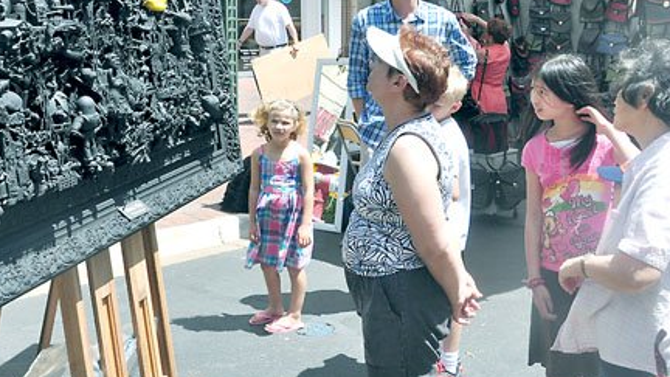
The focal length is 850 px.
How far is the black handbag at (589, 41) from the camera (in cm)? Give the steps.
Edges: (595, 23), (585, 55)
Physical size: about 34.3 cm
Apparent size = sqrt((595 - 585)^2 + (55 - 23)^2) = 34 px
Depth = focal length * physical size / apparent size = 850 * 34.3 / 34 = 857.5 cm
